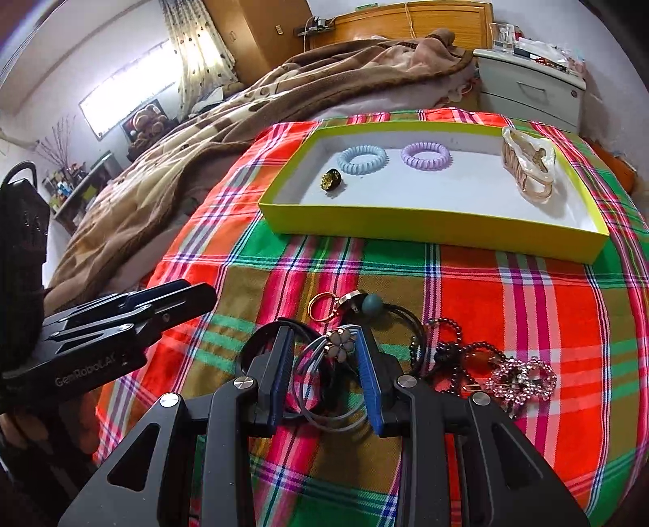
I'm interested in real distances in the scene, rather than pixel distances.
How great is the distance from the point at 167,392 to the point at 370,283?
0.556 ft

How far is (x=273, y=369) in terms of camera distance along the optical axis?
8.6cm

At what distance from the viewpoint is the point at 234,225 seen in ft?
0.784

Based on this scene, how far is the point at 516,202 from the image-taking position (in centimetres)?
15.8

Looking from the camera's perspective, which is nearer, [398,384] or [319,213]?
[398,384]

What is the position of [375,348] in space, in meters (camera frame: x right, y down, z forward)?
(0.022, 0.032, 0.099)

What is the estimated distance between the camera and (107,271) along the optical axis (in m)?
0.379

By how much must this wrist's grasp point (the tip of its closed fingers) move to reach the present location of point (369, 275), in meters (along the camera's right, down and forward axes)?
(0.029, -0.035, 0.030)

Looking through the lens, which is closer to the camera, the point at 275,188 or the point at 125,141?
the point at 275,188

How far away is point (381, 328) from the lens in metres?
0.138

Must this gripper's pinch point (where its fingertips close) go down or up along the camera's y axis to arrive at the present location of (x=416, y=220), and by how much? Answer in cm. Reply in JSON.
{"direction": "up", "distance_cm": 6.9}

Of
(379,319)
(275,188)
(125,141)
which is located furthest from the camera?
(125,141)

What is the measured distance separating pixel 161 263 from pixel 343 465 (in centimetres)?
26.7

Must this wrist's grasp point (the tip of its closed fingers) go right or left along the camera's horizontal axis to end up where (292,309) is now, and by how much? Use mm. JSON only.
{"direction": "left", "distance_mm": 21}

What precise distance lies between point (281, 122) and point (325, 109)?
0.339 ft

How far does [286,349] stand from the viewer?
3.96 inches

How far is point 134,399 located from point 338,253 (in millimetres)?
213

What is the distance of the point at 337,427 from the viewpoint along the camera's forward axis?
111 millimetres

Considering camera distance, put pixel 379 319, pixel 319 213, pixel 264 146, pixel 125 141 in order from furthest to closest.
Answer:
pixel 125 141
pixel 264 146
pixel 319 213
pixel 379 319

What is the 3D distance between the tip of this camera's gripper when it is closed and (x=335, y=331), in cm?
1.2

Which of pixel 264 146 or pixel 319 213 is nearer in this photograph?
pixel 319 213

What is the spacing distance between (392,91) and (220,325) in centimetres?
62.1

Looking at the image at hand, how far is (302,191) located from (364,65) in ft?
3.216

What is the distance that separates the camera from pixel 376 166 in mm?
229

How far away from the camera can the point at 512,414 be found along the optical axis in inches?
3.22

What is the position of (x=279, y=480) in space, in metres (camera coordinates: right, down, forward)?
(-0.023, 0.112, 0.098)

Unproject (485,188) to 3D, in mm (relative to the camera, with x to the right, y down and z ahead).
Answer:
(142, -73, 176)
